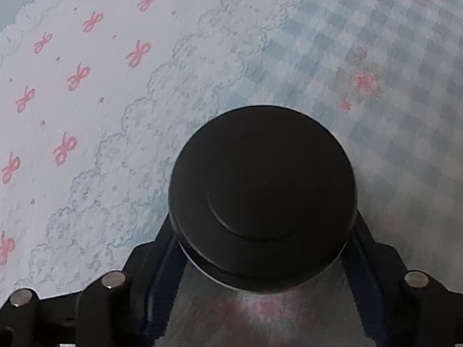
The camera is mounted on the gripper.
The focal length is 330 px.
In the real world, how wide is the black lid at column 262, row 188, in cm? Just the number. 5.2
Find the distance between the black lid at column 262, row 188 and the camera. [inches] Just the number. 3.4
